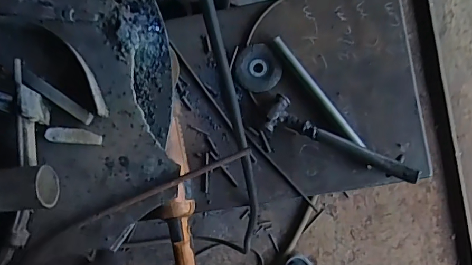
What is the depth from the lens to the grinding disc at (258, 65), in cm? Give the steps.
Opposite edges: (258, 43), (258, 93)
Physical size parallel to the image plane: about 7.9 cm
Apparent size = 93 - 43 = 50 px
Focal length: about 410 px
Distance = focal length * physical size / apparent size = 410 * 7.9 / 50 = 64.8 cm
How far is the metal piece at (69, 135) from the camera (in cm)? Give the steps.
Opposite edges: (44, 134), (102, 138)
Physical size parallel to the image plane: about 4.8 cm
Apparent size = sqrt((102 - 44)^2 + (138 - 134)^2) = 58 px
Distance = focal length * physical size / apparent size = 410 * 4.8 / 58 = 33.9 cm
